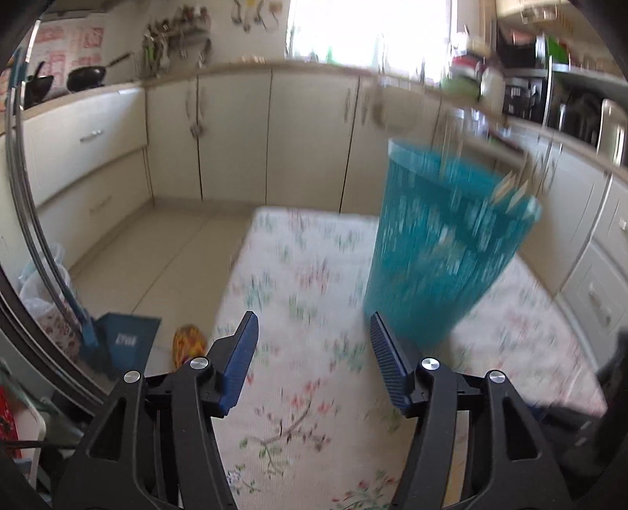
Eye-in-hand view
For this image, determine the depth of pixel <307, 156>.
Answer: 102.2cm
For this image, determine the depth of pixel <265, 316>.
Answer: 21.4cm
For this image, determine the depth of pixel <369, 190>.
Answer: 107.9cm
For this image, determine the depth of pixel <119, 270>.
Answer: 79.3cm
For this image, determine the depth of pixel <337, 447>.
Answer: 12.4cm
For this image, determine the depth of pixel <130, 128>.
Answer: 81.9cm
